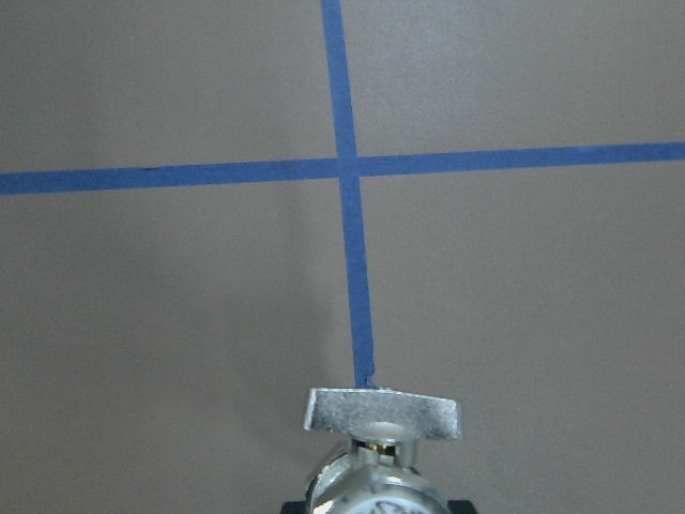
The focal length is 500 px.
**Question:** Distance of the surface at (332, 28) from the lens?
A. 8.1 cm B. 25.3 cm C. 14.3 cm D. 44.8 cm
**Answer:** B

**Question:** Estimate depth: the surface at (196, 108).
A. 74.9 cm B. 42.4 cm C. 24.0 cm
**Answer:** C

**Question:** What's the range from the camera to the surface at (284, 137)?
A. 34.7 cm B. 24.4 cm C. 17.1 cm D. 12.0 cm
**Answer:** B

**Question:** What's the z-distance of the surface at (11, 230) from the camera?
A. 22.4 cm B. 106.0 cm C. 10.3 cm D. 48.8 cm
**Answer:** A

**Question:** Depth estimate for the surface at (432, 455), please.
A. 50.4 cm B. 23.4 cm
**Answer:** B

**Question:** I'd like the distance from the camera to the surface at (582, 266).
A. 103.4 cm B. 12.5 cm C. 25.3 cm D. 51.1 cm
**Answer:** C

